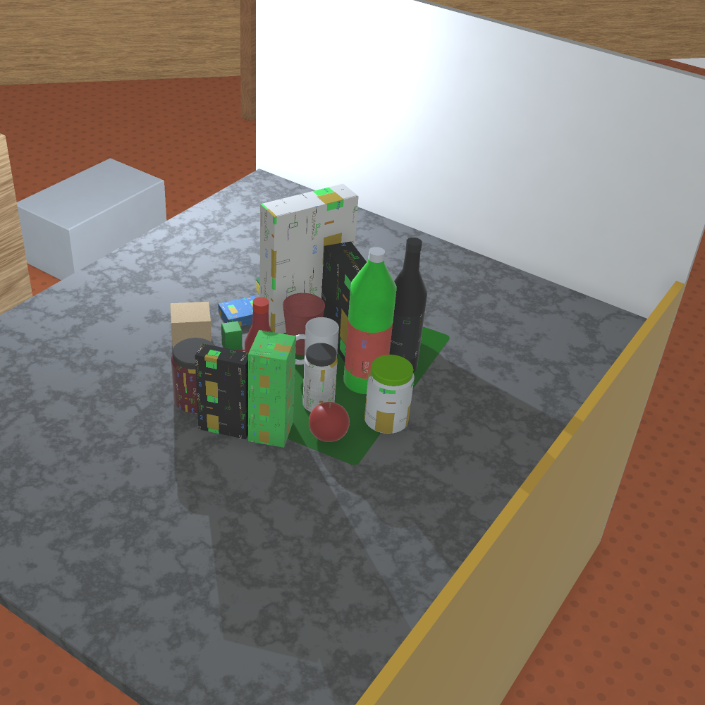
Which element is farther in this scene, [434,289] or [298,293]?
[434,289]

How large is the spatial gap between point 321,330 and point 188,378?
1.013ft

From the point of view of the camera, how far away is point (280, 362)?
1.67 meters

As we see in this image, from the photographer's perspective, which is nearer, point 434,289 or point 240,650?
point 240,650

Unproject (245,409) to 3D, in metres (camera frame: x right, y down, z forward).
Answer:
(-0.196, 0.106, 1.759)

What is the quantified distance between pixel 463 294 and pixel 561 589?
2.541 feet

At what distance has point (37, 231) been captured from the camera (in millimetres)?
3424

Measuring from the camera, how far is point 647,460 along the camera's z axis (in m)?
2.94

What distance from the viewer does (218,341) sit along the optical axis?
2038mm

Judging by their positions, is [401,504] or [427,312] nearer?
[401,504]

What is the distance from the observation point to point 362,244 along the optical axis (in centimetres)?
238.8

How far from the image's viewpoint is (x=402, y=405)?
70.92 inches

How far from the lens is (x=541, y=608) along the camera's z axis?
219.4 cm

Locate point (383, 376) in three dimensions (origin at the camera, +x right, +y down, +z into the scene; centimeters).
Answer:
(5.8, 4.5, 176.5)

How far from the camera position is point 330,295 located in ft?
6.58

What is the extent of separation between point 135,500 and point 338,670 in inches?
18.92

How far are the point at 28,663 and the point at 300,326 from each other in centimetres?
106.1

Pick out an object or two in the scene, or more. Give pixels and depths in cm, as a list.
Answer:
- bottle (409,306): 187.8 cm
- block (232,335): 198.2 cm
